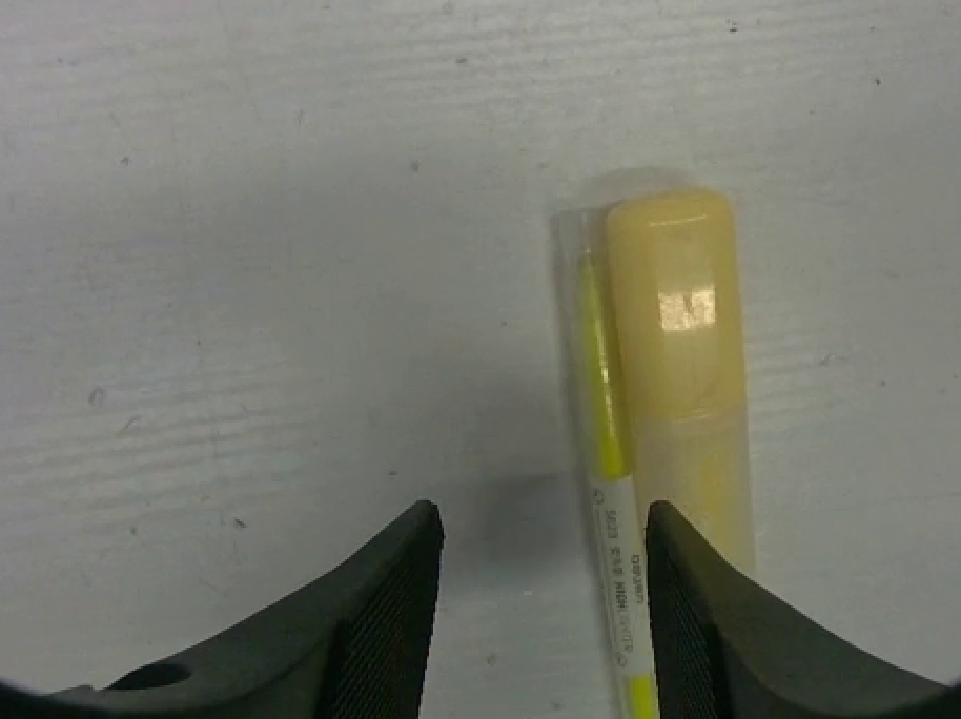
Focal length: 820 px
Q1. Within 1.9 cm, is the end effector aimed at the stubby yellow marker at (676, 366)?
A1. No

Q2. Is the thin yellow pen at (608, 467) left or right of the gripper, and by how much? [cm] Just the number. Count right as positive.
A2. 1.4

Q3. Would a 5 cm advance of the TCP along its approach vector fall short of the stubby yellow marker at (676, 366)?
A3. No

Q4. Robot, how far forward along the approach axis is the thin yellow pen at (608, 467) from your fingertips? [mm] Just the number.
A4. 22

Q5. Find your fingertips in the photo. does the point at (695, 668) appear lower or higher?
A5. Lower

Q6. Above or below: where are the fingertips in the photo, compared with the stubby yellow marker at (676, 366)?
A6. Below

